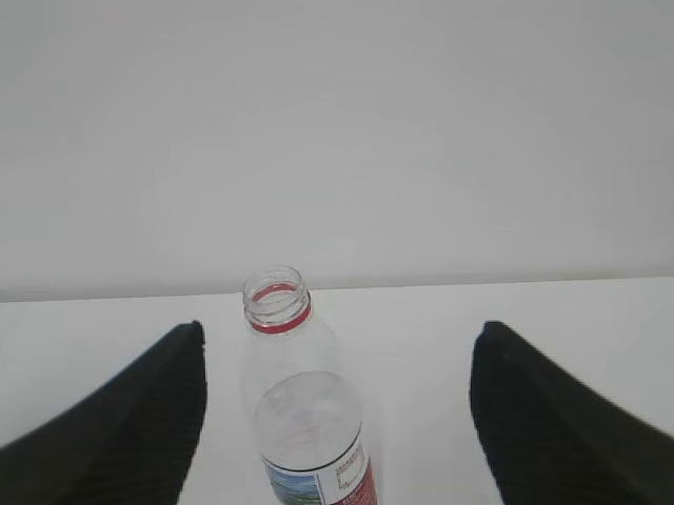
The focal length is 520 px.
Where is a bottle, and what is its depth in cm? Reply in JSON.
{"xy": [304, 420], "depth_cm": 26.8}
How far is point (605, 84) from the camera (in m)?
0.419
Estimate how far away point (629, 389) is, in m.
0.414
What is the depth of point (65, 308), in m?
0.581
